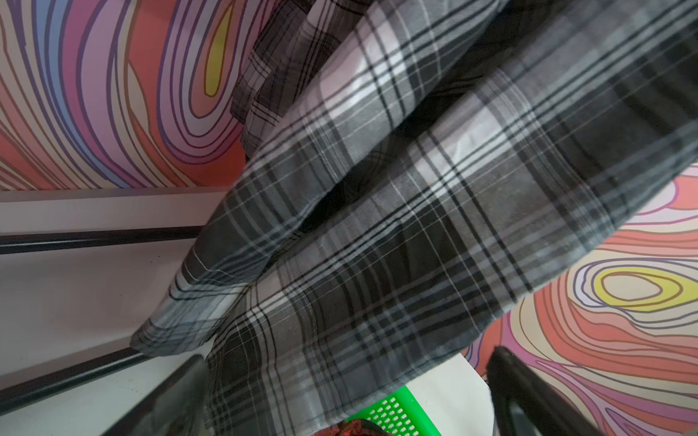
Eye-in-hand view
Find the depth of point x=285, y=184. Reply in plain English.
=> Point x=285, y=184 lies at roughly 0.127 meters from the camera.
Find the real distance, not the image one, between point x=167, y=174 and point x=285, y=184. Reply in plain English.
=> Point x=167, y=174 and point x=285, y=184 are 0.491 meters apart.
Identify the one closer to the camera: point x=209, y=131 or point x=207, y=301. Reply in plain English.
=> In the comparison between point x=209, y=131 and point x=207, y=301, the closer to the camera is point x=207, y=301.
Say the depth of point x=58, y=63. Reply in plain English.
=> Point x=58, y=63 lies at roughly 0.305 meters from the camera.
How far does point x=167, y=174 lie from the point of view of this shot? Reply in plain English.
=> The scene depth at point x=167, y=174 is 0.496 meters.
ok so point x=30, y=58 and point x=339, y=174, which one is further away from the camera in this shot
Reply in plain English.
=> Between point x=30, y=58 and point x=339, y=174, the one lying at greater depth is point x=30, y=58.
